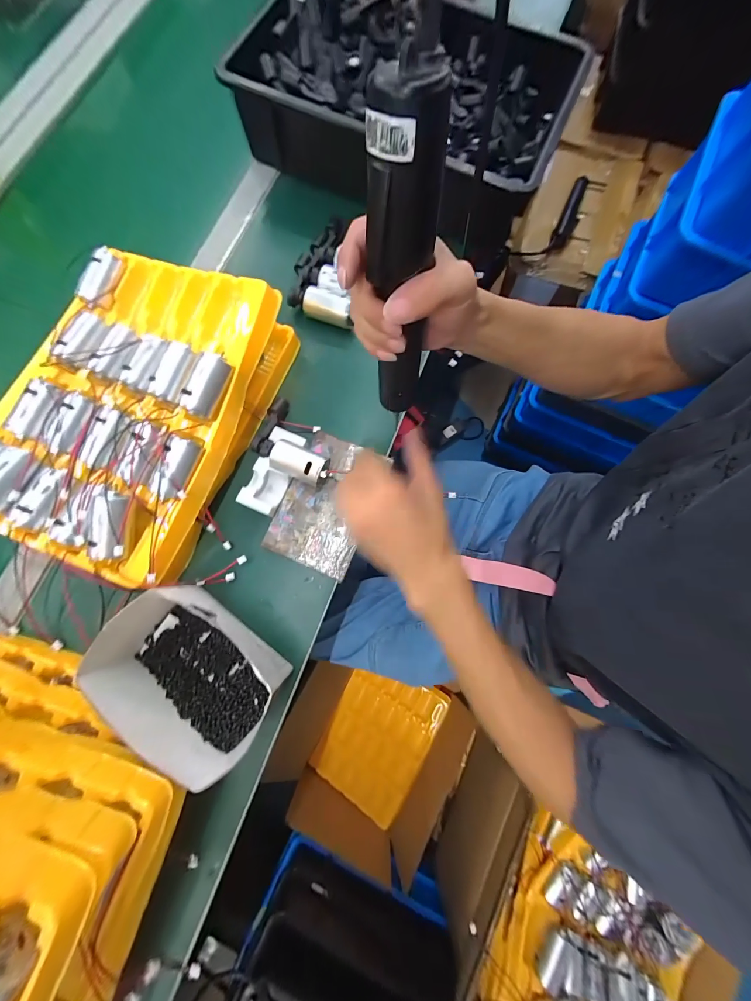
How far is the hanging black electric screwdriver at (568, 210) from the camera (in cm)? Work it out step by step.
Edge pixels: (587, 177), (552, 252)
True span across the view ≈ 19.5 cm
Span in pixels = sqrt((587 - 552)^2 + (252 - 177)^2) = 83 px
Focal length ≈ 340 px
Depth = focal length * true span / span in pixels = 340 * 19.5 / 83 = 79.9 cm
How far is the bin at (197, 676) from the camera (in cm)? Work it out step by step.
Edge pixels: (106, 624), (249, 747)
True span across the view ≈ 17.7 cm
Span in pixels = sqrt((249 - 106)^2 + (747 - 624)^2) = 189 px
Depth = focal length * true span / span in pixels = 340 * 17.7 / 189 = 31.8 cm
